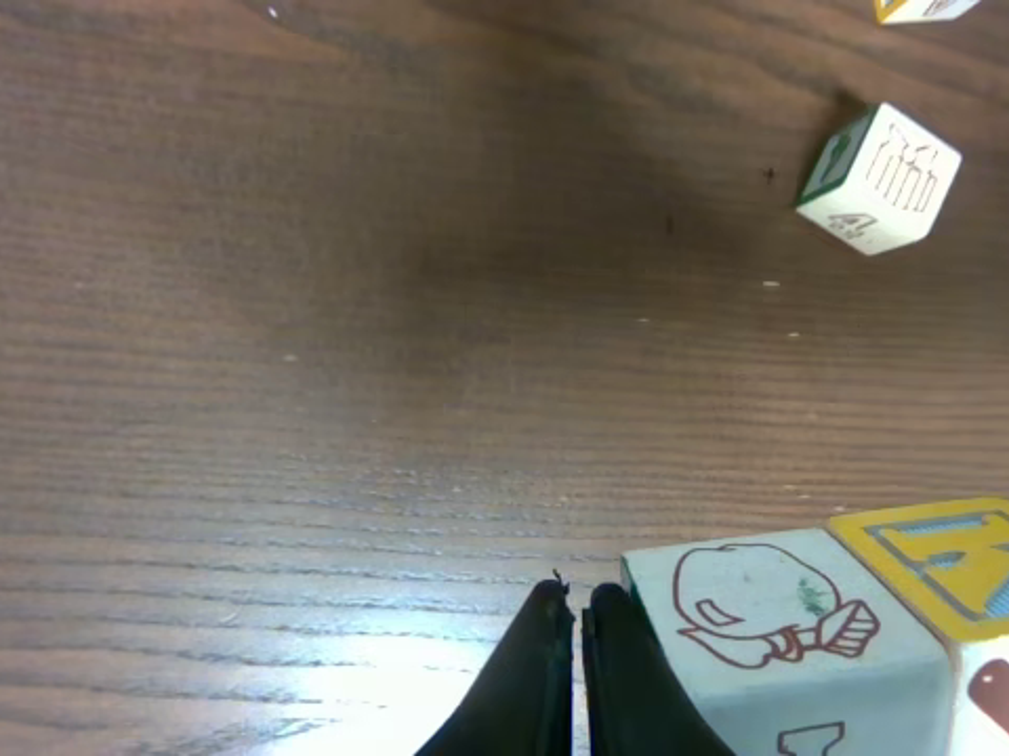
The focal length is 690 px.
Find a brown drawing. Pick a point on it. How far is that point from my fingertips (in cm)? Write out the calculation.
Where the fingertips would meet: at (573, 621), depth ≈ 9.5 cm
Brown drawing: at (762, 607), depth ≈ 8.7 cm
Forward = object depth - fingertip depth = 8.7 - 9.5 = -0.8 cm
Right of the fingertips ≈ 2.4 cm
Down from the fingertips ≈ -0.5 cm
Distance = √(forward² + right² + down²) = √((-0.8)² + 2.4² + (-0.5)²) = 2.6 cm
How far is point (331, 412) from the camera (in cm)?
18.8
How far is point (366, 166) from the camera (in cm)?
19.0
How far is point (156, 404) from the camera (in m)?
0.178
